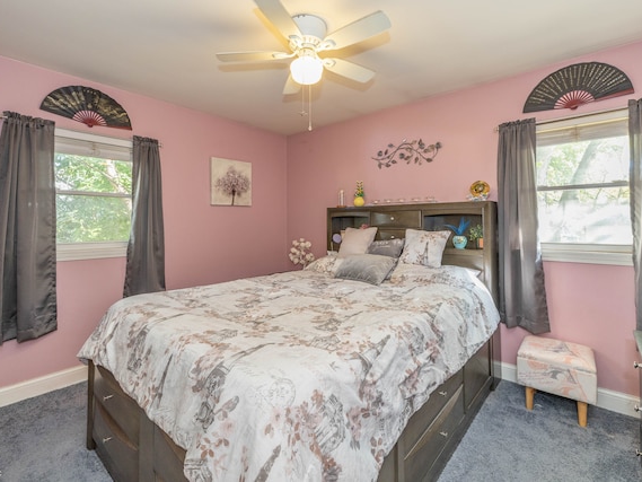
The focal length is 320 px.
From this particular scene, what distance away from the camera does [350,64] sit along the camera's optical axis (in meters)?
2.02

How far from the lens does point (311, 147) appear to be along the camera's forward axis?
4.28 metres

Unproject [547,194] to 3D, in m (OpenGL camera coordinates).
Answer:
(1.94, 0.40, -2.67)

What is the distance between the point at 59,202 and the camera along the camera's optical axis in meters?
2.80

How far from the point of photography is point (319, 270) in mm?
3122

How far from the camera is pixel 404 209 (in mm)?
3213

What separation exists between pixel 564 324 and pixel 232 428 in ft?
8.98

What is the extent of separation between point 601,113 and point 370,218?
6.81ft

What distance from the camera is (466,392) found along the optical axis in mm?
2069

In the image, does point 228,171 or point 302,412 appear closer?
point 302,412

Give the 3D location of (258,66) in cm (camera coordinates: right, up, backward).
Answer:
(-50, 142, -257)

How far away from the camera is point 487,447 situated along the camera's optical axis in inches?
76.3

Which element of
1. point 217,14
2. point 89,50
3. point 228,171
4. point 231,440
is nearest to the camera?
point 231,440

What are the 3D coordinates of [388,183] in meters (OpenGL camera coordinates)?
(0.76, 0.65, -3.53)

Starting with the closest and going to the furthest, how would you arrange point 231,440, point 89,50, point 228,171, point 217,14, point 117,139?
point 231,440 < point 217,14 < point 89,50 < point 117,139 < point 228,171

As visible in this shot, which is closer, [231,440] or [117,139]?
[231,440]

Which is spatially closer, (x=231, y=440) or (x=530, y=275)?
(x=231, y=440)

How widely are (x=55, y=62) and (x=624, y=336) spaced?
484cm

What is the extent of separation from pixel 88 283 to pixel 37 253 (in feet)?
1.53

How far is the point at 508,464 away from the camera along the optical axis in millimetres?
1797

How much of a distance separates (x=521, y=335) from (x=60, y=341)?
4023 millimetres

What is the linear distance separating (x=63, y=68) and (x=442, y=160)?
135 inches

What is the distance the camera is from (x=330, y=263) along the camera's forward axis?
3116mm
